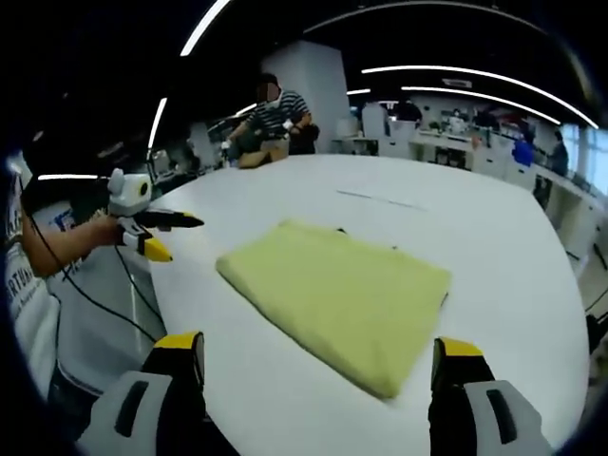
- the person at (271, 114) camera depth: 139.0 centimeters
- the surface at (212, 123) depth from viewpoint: 416.4 centimeters
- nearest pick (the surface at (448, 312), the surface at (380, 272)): The surface at (448, 312)
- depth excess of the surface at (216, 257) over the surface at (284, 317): 14.3 centimeters
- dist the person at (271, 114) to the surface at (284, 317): 167.3 centimeters
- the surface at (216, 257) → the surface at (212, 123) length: 560.2 centimeters
